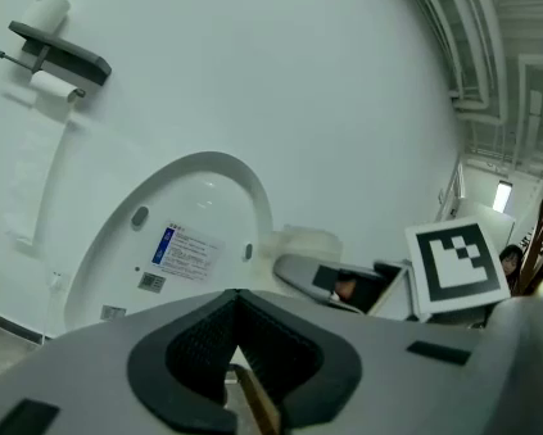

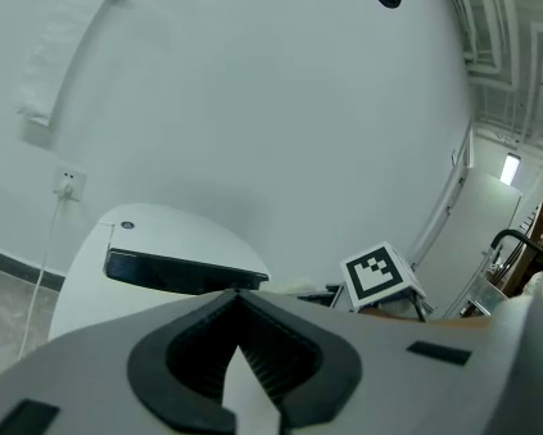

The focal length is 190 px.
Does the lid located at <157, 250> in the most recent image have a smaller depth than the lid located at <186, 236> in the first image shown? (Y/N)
Y
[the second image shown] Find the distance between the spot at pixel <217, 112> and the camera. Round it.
43 centimeters
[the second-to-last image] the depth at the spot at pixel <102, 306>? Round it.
28 centimeters
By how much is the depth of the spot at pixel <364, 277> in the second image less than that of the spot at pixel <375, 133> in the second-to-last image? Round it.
60 centimeters
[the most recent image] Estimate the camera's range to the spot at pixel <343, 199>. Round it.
85 centimeters
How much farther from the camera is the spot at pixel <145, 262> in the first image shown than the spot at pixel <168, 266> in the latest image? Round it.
8 centimeters
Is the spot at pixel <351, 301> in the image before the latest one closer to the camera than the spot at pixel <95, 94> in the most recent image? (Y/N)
Y
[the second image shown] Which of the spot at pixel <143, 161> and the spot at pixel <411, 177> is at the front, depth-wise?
the spot at pixel <143, 161>
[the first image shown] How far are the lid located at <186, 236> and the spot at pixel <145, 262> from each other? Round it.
10 centimeters
